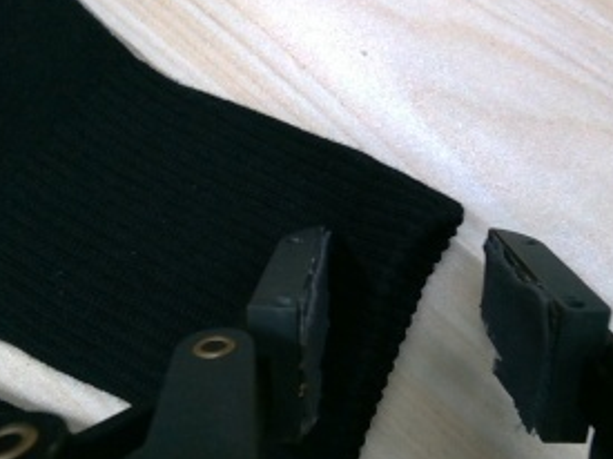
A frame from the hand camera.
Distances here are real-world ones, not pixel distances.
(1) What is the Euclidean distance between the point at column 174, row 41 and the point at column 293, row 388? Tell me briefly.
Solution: ~106 millimetres
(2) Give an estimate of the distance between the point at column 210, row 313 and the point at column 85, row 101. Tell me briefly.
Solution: Estimated: 61 millimetres.
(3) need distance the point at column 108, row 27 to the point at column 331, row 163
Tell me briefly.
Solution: approx 84 millimetres
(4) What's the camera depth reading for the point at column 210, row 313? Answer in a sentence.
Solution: It's about 98 millimetres away.
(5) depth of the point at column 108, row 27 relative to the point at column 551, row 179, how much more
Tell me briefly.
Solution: Close to 29 millimetres.
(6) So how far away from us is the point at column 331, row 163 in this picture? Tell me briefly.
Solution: Depth: 100 millimetres.
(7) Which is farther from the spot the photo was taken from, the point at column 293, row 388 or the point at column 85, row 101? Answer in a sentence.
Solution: It would be the point at column 85, row 101.
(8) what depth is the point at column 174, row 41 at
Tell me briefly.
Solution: 138 millimetres or so.
